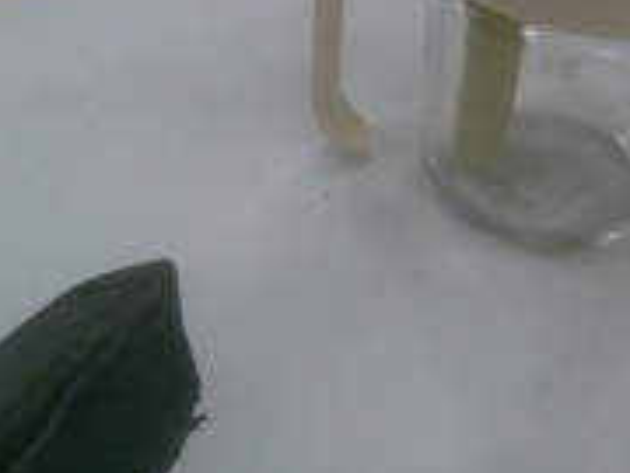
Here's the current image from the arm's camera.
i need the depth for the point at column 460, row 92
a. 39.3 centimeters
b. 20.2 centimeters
b. 20.2 centimeters
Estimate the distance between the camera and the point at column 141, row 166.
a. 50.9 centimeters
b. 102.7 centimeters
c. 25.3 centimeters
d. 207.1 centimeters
c. 25.3 centimeters
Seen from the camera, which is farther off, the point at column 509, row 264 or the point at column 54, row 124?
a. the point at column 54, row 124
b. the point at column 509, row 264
a. the point at column 54, row 124
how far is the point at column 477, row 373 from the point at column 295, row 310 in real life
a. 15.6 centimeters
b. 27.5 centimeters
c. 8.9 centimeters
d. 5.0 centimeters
d. 5.0 centimeters
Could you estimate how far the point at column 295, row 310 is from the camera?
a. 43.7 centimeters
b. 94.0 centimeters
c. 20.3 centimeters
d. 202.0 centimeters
c. 20.3 centimeters
